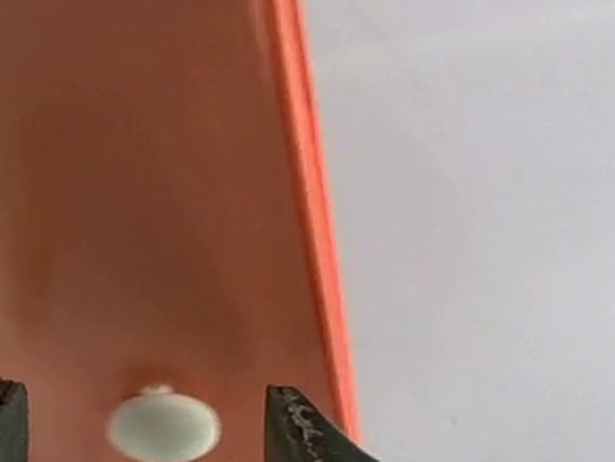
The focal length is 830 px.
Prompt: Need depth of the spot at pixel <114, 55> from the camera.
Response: 106 millimeters

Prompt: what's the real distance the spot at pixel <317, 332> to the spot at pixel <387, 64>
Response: 402 millimeters

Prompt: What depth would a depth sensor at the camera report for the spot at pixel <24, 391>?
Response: 142 millimeters

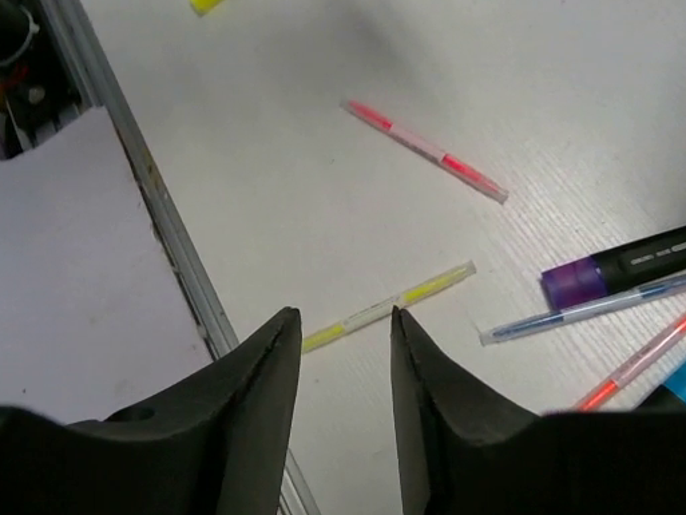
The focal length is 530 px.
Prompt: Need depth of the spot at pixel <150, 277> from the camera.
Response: 438 millimeters

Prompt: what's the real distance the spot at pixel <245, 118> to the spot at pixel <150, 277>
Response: 155 millimeters

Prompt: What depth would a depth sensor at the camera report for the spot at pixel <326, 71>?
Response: 434 millimeters

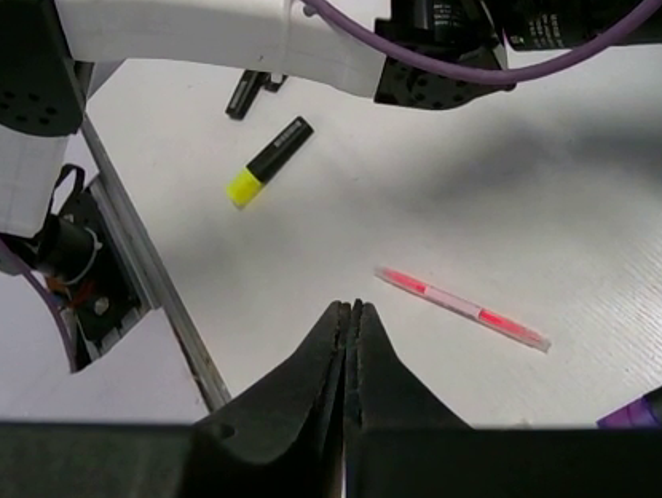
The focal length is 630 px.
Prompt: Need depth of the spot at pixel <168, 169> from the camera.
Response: 717 millimeters

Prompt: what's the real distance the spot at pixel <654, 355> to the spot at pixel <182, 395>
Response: 391 millimeters

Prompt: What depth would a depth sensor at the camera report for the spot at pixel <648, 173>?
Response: 418 millimeters

